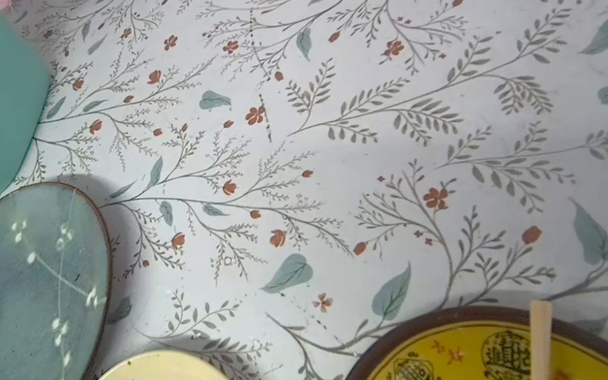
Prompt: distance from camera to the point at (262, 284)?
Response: From the lens, the point at (262, 284) is about 31.0 centimetres away.

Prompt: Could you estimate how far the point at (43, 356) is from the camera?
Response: The z-distance from the camera to the point at (43, 356) is 31.7 centimetres.

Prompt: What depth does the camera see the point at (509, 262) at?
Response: The point at (509, 262) is at a depth of 28.3 centimetres.

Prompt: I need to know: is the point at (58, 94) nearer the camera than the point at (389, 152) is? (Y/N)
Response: N

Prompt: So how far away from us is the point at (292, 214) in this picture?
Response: From the look of it, the point at (292, 214) is 32.7 centimetres from the camera.

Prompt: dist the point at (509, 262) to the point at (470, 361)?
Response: The distance from the point at (509, 262) to the point at (470, 361) is 5.5 centimetres.

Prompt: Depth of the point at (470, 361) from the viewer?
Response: The picture puts the point at (470, 361) at a depth of 25.9 centimetres.

